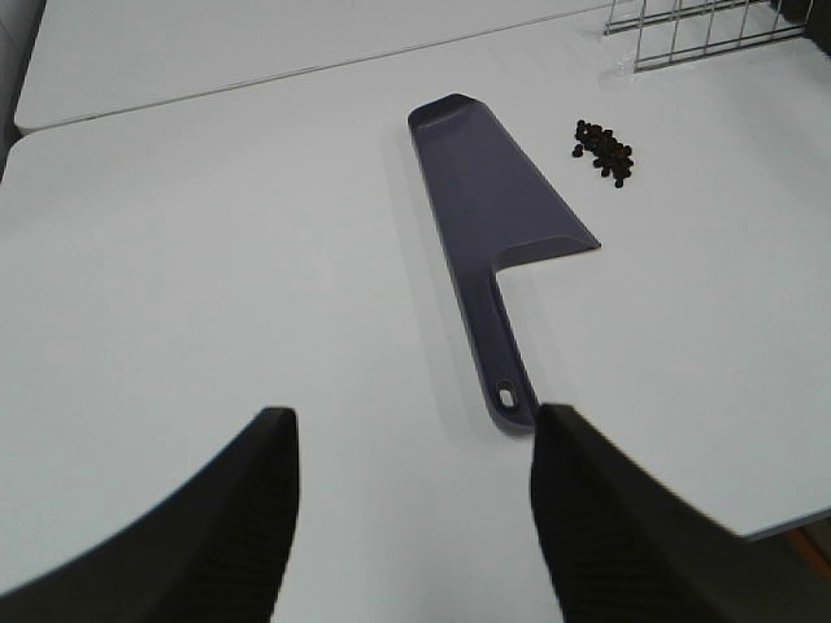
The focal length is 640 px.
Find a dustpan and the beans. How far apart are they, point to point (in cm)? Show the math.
Dustpan: at (488, 208), depth ≈ 53.1 cm
Beans: at (604, 151), depth ≈ 56.5 cm
Gap across the image ≈ 11.8 cm
Depth gap = 56.5 - 53.1 = 3.4 cm
Straight-line distance = √(gap across the image² + depth gap²) = √(11.8² + 3.4²) = 12.3 cm
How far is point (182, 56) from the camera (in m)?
0.754
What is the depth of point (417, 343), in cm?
45.2
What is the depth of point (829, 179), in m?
0.519
